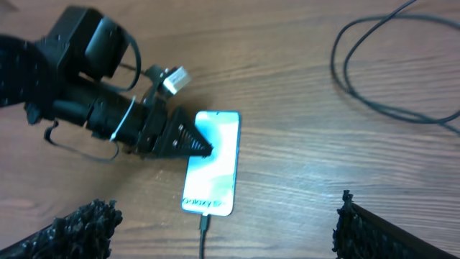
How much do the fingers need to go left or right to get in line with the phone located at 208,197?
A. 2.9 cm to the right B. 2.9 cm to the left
B.
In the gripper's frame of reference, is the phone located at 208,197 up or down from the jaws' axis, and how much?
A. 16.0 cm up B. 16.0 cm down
B.
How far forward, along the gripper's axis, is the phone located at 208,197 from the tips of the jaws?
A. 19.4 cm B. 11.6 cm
A.
